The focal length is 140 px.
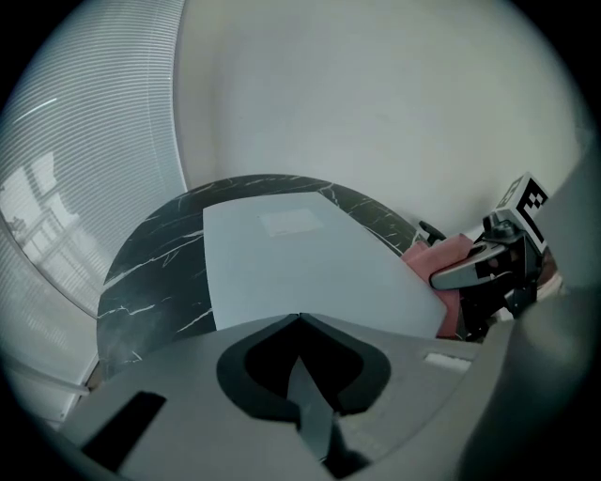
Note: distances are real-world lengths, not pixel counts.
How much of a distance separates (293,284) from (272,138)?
36.80 inches

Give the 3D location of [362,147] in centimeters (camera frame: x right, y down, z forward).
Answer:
(32.5, -49.0, 61.3)

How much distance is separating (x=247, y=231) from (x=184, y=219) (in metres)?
0.230

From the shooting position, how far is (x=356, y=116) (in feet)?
1.758

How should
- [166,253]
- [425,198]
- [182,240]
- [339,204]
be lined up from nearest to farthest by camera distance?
[166,253]
[182,240]
[339,204]
[425,198]

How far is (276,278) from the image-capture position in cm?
14.3

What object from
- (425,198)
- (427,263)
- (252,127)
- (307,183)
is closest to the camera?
(427,263)

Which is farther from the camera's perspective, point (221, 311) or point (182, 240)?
point (182, 240)

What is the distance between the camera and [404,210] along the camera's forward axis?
2.264 ft

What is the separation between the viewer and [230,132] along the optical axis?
812 mm

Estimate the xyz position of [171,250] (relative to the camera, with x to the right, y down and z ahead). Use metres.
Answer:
(-0.237, 0.015, 0.211)

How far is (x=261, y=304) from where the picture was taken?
4.98 inches

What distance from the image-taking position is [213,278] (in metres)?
0.134

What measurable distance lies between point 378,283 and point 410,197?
76.5 cm

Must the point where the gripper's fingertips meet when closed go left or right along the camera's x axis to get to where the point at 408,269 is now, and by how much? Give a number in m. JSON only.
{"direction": "right", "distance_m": 0.151}

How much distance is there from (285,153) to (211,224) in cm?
80.0

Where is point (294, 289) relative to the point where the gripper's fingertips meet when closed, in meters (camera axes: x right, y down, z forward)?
(-0.012, -0.005, 0.029)

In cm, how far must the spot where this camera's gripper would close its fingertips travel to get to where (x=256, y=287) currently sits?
5.7

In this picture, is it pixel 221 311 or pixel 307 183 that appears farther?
pixel 307 183

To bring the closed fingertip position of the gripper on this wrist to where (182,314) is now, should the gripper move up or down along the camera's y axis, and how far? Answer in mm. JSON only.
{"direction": "down", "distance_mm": 41}

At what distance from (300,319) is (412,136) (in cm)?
87.7

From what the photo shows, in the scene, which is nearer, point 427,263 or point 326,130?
point 427,263

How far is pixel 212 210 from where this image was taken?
208 mm

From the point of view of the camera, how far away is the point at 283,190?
1.473 feet

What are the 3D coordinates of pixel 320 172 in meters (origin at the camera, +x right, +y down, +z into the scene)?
(0.128, -0.409, 0.776)

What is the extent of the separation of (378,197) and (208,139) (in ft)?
4.069

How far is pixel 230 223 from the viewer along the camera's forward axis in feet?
0.613
